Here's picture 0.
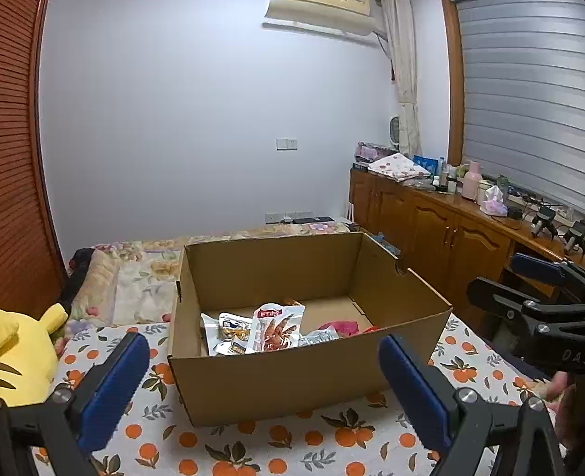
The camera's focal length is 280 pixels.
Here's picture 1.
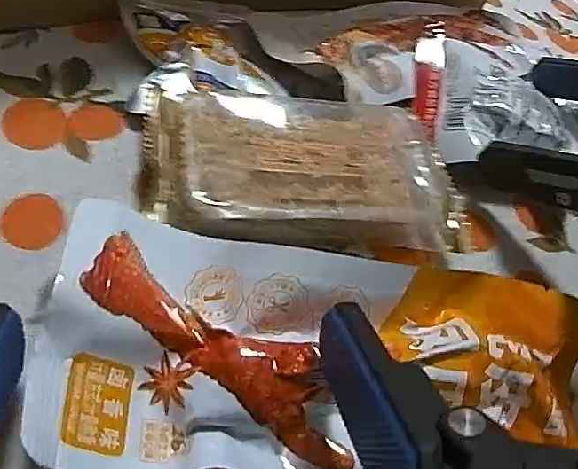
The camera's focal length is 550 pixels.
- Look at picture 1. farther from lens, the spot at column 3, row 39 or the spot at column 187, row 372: The spot at column 3, row 39
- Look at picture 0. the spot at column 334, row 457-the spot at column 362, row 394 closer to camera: The spot at column 334, row 457
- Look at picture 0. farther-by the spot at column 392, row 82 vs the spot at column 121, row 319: 1.43 m
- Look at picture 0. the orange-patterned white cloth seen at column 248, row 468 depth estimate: 0.21 m
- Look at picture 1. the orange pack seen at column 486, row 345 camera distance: 0.14 m
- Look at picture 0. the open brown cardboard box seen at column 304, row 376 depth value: 0.25 m
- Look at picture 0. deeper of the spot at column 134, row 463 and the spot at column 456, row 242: The spot at column 456, row 242
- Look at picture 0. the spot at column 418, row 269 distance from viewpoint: 1.76 m
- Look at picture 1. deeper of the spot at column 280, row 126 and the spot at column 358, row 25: The spot at column 358, row 25
